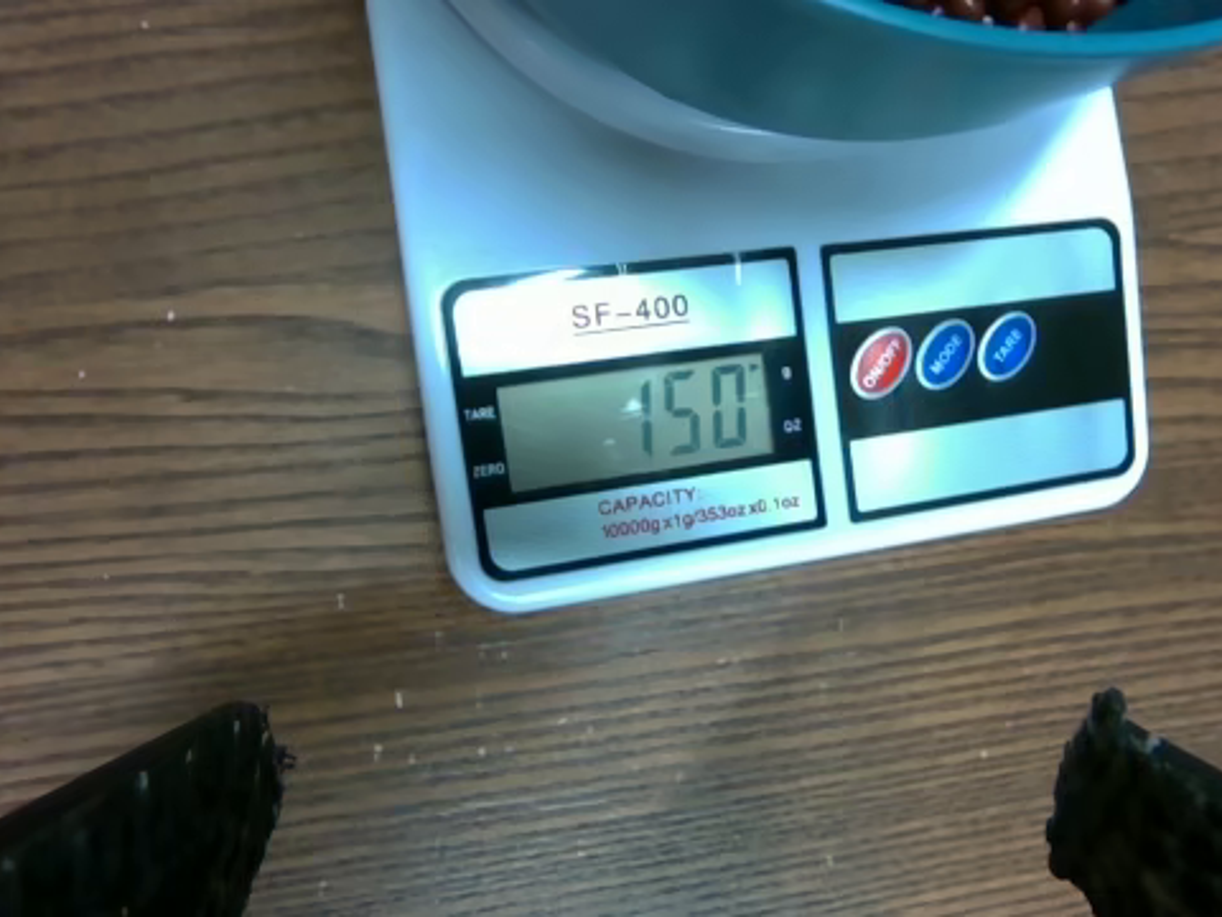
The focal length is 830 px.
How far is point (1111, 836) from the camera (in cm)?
8.6
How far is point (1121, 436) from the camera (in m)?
0.180
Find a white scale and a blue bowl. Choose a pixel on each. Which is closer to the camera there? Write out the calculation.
White scale: pixel (777, 365), depth ≈ 16.4 cm
Blue bowl: pixel (808, 67), depth ≈ 9.5 cm
Depths: 9.5 < 16.4
Closer to the camera: blue bowl
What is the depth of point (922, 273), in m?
0.168
